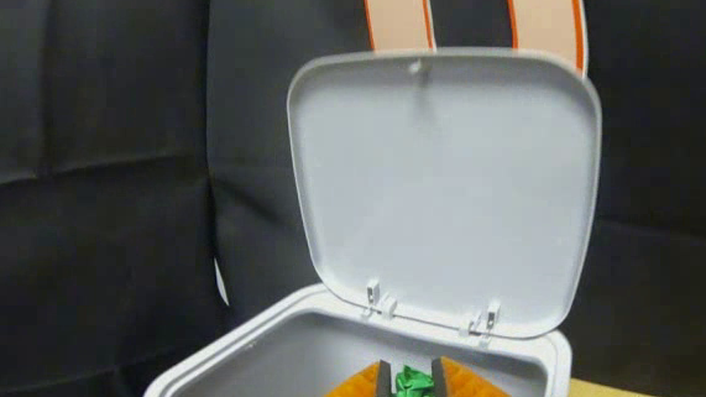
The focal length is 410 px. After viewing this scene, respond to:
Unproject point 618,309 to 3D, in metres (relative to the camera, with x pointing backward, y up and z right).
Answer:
(-0.416, -0.170, 0.341)

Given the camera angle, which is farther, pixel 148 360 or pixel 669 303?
pixel 148 360

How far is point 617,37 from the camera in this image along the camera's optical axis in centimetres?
31.5

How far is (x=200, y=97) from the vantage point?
574 millimetres

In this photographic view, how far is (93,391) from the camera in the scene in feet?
2.42

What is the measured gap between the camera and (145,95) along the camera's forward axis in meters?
0.54

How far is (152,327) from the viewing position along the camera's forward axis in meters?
0.68

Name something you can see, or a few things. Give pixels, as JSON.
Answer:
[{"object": "open bin", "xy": [195, 393]}]

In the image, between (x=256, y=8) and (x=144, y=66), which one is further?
(x=144, y=66)

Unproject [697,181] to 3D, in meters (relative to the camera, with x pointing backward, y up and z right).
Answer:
(-0.316, 0.019, 0.377)

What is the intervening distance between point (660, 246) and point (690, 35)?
28.2 cm

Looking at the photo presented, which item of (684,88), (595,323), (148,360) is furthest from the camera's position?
(148,360)

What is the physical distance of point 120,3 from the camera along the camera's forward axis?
0.45 meters

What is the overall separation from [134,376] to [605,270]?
3.334 ft

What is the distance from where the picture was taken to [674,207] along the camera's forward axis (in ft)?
1.13

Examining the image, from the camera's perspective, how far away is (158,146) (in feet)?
1.89

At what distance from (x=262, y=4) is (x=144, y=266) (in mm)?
514

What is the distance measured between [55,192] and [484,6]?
0.81 metres
